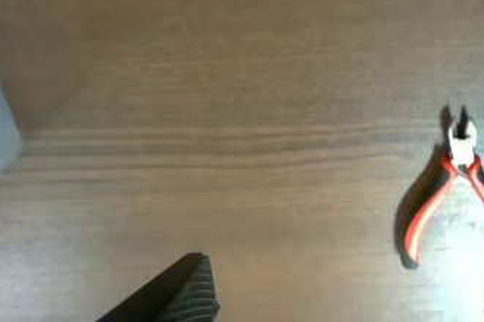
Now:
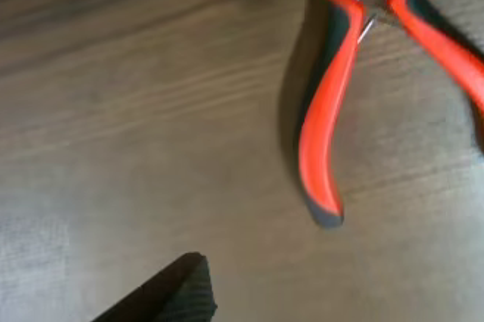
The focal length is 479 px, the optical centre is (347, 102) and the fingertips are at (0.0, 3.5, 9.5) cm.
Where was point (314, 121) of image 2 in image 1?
[419, 216]
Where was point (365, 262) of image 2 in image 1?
[417, 290]
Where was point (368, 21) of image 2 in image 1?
[456, 176]
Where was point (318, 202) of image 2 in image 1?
[410, 255]
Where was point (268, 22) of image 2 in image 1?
[408, 166]
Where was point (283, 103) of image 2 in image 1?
[402, 204]
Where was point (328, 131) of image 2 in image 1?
[424, 221]
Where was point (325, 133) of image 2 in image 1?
[422, 222]
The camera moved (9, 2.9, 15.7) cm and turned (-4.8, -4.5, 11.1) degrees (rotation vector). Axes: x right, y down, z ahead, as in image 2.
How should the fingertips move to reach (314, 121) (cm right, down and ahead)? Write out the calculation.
Same point in image 1: (419, 216)
Lens distortion: small
Corrected for the turn = (419, 216) rotated by (4.8, 4.5, -11.1) degrees = (473, 157)
Parallax in x = 473 - 314 = 159 px
Pixels from centre = 473 - 347 = 126 px
Depth = (focal length * move right - pixels from centre * move ahead) / parallax = (479 * 9 - 126 * 15.7) / 159 = (4311 - 1978.2) / 159 = 2332.8 / 159 = 14.7 cm
Right of the camera = (x - centre x) * depth / focal length = (314 - 347) * 14.7 / 479 = -1.0 cm
Down from the camera = (y - centre y) * depth / focal length = (121 - 102) * 14.7 / 479 = 0.6 cm
From the fingertips = (right, down, depth) - fingertips = (-1.0, 0.6, 14.7) - (0.0, 3.5, 9.5) = (-1.0, -2.9, 5.2) cm
Would the fingertips close on that exact spot? no
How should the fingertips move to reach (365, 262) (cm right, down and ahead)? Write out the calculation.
Same point in image 1: (417, 290)
Lens distortion: small
Corrected for the turn = (417, 290) rotated by (4.8, 4.5, -11.1) degrees = (484, 228)
Parallax in x = 484 - 365 = 119 px
Pixels from centre = 484 - 347 = 137 px
Depth = (focal length * move right - pixels from centre * move ahead) / parallax = (479 * 9 - 137 * 15.7) / 119 = (4311 - 2150.9) / 119 = 2160.1 / 119 = 18.2 cm
Right of the camera = (x - centre x) * depth / focal length = (365 - 347) * 18.2 / 479 = 0.7 cm
Down from the camera = (y - centre y) * depth / focal length = (262 - 102) * 18.2 / 479 = 6.1 cm
From the fingertips = (right, down, depth) - fingertips = (0.7, 6.1, 18.2) - (0.0, 3.5, 9.5) = (0.7, 2.6, 8.7) cm
Would the fingertips close on that exact spot? no
